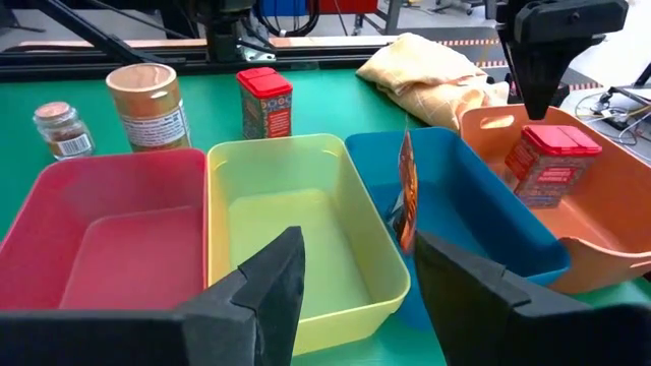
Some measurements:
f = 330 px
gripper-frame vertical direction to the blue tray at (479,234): down
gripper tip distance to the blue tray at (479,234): 26.0 cm
